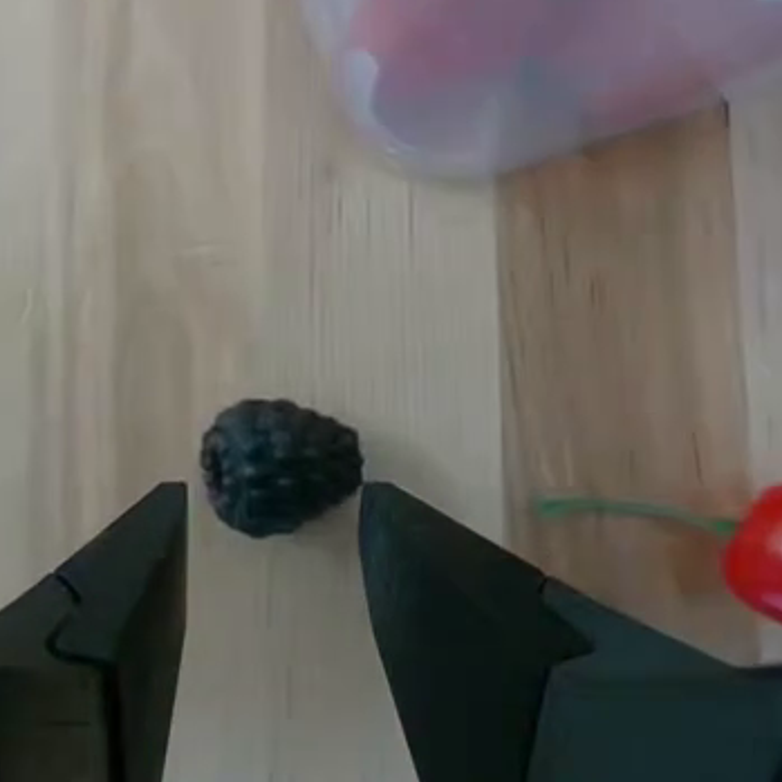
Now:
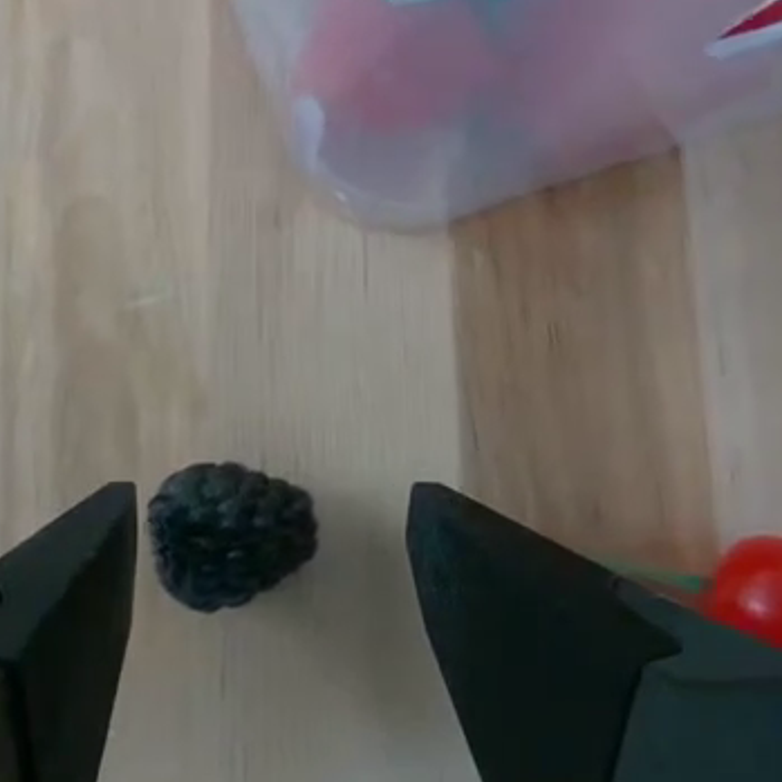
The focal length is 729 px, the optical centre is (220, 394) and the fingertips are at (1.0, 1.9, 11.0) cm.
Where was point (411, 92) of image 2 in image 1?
[462, 50]
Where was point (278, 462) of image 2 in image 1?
[327, 399]
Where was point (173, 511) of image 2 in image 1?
[227, 444]
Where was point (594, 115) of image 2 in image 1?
[640, 70]
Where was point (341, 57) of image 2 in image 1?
[395, 13]
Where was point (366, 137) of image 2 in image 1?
[418, 93]
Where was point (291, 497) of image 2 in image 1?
[339, 433]
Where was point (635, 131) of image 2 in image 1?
[680, 87]
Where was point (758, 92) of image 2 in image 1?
out of view
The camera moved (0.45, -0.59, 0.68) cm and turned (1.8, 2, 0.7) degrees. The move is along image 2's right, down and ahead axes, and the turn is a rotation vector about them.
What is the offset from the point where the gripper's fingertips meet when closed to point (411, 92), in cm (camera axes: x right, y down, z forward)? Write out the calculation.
Match in image 1: (462, 50)
Lens distortion: small
With the camera's turn undone = (462, 50) rotated by (-1.8, -2, -0.7) degrees = (427, 78)
Shift in x = 427 − 411 = 16 px
Pixels from centre = 427 − 220 = 207 px
Depth = (focal length × move right − pixels from centre × move ahead) / shift = (729 × 0.45 − 207 × 0.68) / 16 = (328.05 − 140.76) / 16 = 187.29 / 16 = 11.7 cm
Right of the camera = (x − centre x) × depth / focal length = (411 − 220) × 11.7 / 729 = 3.1 cm
Down from the camera = (y − centre y) × depth / focal length = (92 − 394) × 11.7 / 729 = -4.8 cm
From the fingertips = (right, down, depth) − fingertips = (3.1, -4.8, 11.7) − (1.0, 1.9, 11.0) = (2.1, -6.7, 0.7) cm
Would closing now pinch that exact spot? no
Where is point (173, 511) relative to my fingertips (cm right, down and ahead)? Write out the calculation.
Match in image 1: (227, 444)
Lens distortion: small
With the camera's turn undone = (227, 444) rotated by (-1.8, -2, -0.7) degrees = (202, 467)
Shift in y = 467 − 511 = -44 px
Pixels from centre = 467 − 394 = 73 px
Depth = (focal length × move down − pixels from centre × move ahead) / shift = (729 × (-0.59) − 73 × 0.68) / (-44) = (-430.11 − 49.64) / (-44) = -479.75 / (-44) = 10.9 cm
Right of the camera = (x − centre x) × depth / focal length = (173 − 220) × 10.9 / 729 = -0.7 cm
Down from the camera = (y − centre y) × depth / focal length = (511 − 394) × 10.9 / 729 = 1.7 cm
From the fingertips = (right, down, depth) − fingertips = (-0.7, 1.7, 10.9) − (1.0, 1.9, 11.0) = (-1.7, -0.2, -0.1) cm
Would closing now pinch that exact spot? yes
